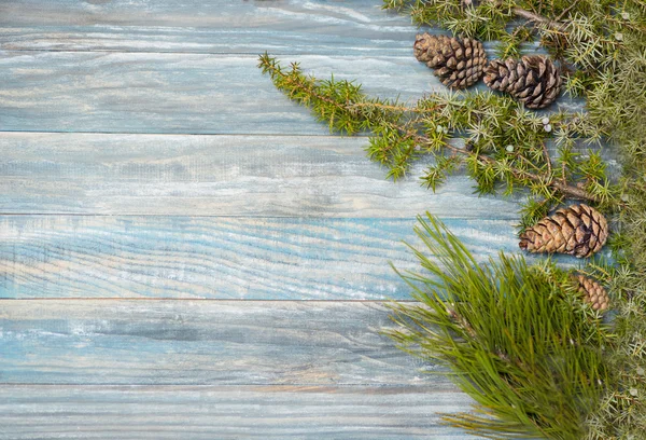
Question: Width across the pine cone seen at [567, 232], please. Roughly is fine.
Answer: About 3 cm.

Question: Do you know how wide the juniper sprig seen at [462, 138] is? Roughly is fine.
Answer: About 7 cm.

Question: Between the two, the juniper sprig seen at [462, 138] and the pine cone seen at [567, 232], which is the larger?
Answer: The juniper sprig.

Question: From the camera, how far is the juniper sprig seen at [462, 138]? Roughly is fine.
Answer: About 64 cm.

